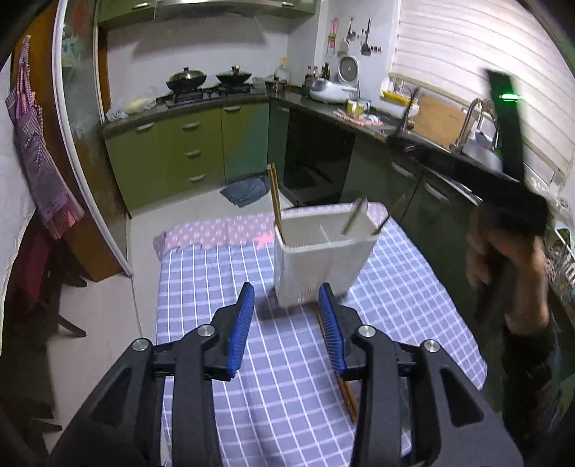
(1) Given the point at (346, 189) and the point at (197, 162), return the one closer to the camera.
[1] the point at (346, 189)
[2] the point at (197, 162)
Solution: [1]
(2) From the camera, how far is the point at (188, 190)?
[1] 251cm
[2] 168cm
[3] 113cm
Solution: [2]
(3) Tell me how far into the scene the point at (335, 173) sits, measured from the camera.
[1] 74cm
[2] 44cm
[3] 26cm
[4] 124cm
Solution: [4]
(4) What's the spatial distance between the point at (188, 190) and the point at (370, 71)?
[1] 173cm
[2] 77cm
[3] 115cm
Solution: [1]
